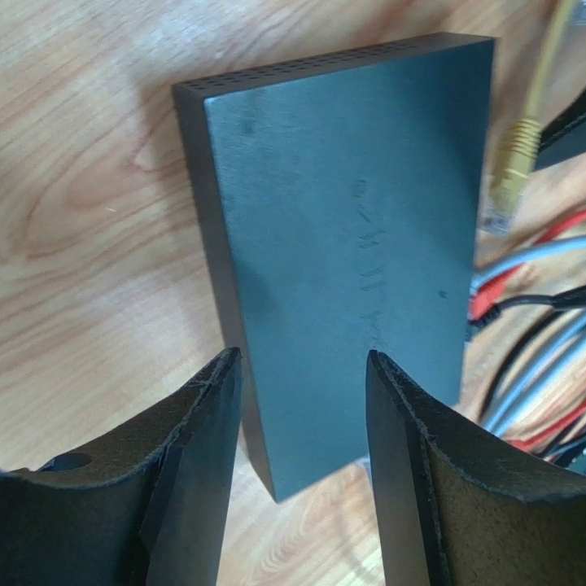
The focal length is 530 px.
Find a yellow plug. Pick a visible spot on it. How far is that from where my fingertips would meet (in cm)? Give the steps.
Where the fingertips would meet: at (303, 365), depth ≈ 14.9 cm
Yellow plug: at (521, 141), depth ≈ 21.0 cm
Forward = object depth - fingertip depth = 21.0 - 14.9 = 6.1 cm
Right of the fingertips ≈ 8.7 cm
Down from the fingertips ≈ -8.2 cm
Distance = √(forward² + right² + down²) = √(6.1² + 8.7² + (-8.2)²) = 13.4 cm
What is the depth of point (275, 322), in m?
0.17
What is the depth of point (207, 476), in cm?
9.4
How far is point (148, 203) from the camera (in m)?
0.16
